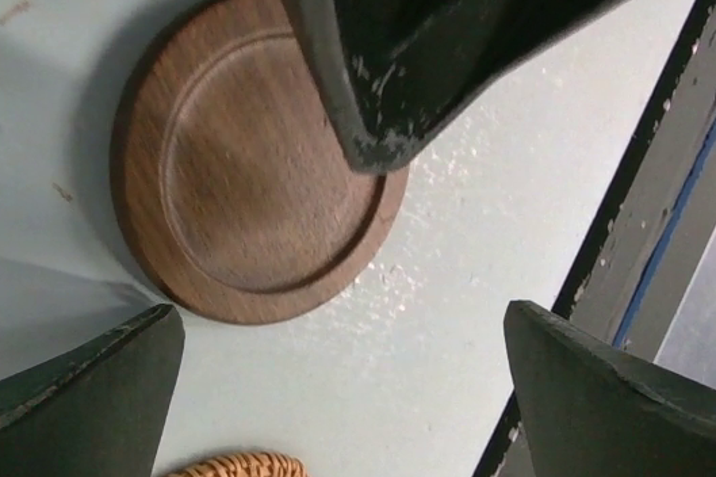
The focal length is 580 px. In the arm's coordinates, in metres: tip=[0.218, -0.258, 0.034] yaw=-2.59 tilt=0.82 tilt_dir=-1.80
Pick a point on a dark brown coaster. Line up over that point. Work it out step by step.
Dark brown coaster: at (249, 214)
Where the gripper would land: (291, 289)
Gap right in the picture ≈ -0.012 m
Gap up in the picture ≈ 0.025 m
Picture right, in the arm's axes = (cos(yaw), sin(yaw)) = (cos(-2.59), sin(-2.59)) = (-0.852, -0.524)
Picture up, in the arm's axes = (-sin(yaw), cos(yaw)) = (0.524, -0.852)
Move = gap right × picture right + gap up × picture up = -0.012 × (-0.852, -0.524) + 0.025 × (0.524, -0.852) = (0.023, -0.015) m
Goal = tip + move = (0.218, -0.258) + (0.023, -0.015) = (0.241, -0.273) m
Distance to move = √(0.023² + (-0.015)²) = 0.027 m
Lined up before moving (within 0.02 m)? 0.027 ≥ 0.02, so no
